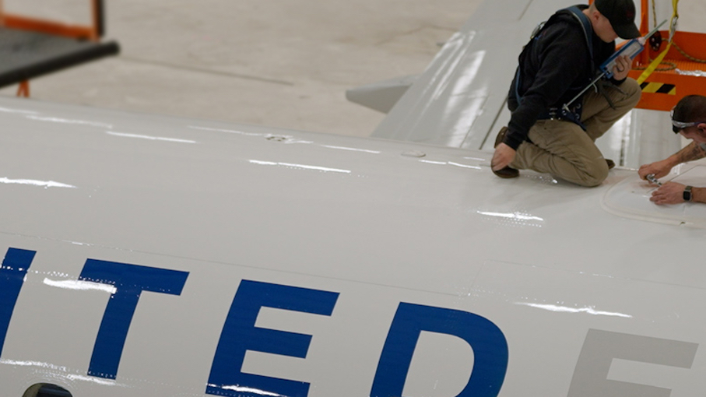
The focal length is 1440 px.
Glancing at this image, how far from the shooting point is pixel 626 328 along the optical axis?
7047 millimetres

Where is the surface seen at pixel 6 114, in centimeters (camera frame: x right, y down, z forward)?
(-217, -52, 907)

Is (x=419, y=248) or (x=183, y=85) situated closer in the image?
(x=419, y=248)

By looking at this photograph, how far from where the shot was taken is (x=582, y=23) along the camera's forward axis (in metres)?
7.99

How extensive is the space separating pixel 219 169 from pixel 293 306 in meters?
1.22

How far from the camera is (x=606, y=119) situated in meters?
8.36

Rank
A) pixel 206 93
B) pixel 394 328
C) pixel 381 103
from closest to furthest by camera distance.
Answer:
pixel 394 328 → pixel 381 103 → pixel 206 93

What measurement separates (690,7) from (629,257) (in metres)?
18.2

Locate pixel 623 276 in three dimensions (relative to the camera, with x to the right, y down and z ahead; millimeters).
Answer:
(1376, 397, 7279)

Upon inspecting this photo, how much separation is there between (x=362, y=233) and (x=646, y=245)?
1.51m

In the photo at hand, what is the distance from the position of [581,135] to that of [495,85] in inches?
215

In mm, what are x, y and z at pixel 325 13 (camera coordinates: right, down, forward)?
(-478, -3257, 25470)

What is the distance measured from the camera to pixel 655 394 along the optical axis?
682 cm

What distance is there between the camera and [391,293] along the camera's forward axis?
24.3 feet

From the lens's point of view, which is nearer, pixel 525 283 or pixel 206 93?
pixel 525 283

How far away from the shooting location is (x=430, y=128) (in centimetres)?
1286

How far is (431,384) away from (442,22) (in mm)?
18467

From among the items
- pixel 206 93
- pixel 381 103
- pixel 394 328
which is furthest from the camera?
pixel 206 93

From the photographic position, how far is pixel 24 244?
7.96m

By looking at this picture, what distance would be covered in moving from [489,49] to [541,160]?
20.7 feet

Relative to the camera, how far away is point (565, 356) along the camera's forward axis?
23.0ft

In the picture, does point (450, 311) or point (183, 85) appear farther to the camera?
point (183, 85)

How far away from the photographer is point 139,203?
806 centimetres
